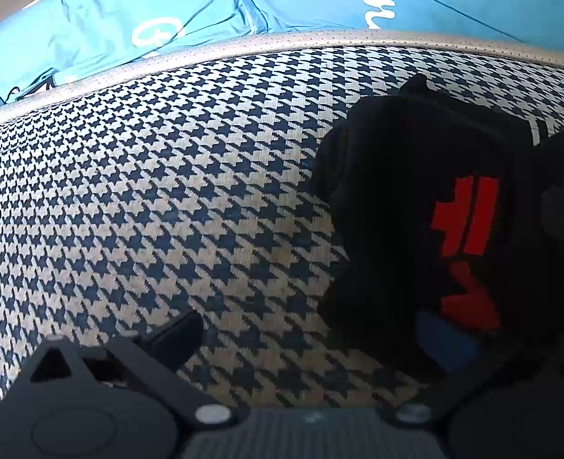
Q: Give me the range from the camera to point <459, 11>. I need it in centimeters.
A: About 32.2cm.
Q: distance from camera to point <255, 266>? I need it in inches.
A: 8.3in from the camera.
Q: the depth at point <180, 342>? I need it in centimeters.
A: Roughly 11.9cm.
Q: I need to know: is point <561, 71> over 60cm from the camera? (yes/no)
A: no
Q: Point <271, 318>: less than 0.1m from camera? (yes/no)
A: no
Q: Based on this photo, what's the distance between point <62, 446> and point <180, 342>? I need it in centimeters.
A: I'd say 7.7cm.
